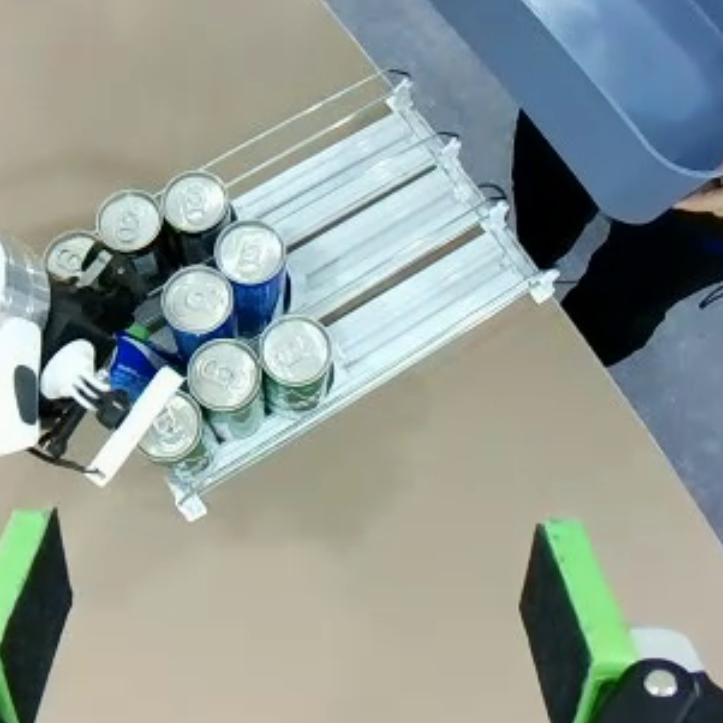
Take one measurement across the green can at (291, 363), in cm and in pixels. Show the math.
Real size ≈ 4.8 cm
Endpoints: (263, 363), (332, 363)
Size in the image = 332 - 263 = 69 px
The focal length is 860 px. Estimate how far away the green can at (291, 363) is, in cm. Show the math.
Depth = focal length · real size / size in the image = 860 · 4.8 / 69 = 59.8 cm
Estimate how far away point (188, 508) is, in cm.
69.1
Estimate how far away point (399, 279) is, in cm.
76.2
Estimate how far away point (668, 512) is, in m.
0.687
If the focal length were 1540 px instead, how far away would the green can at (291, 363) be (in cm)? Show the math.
Depth = focal length · real size / size in the image = 1540 · 4.8 / 69 = 107.1 cm
